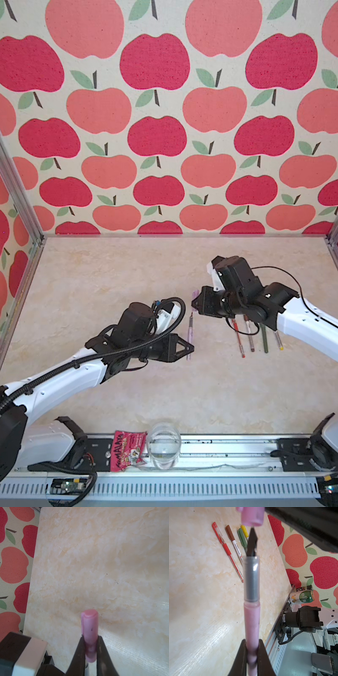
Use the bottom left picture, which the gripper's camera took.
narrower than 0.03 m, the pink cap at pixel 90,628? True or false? true
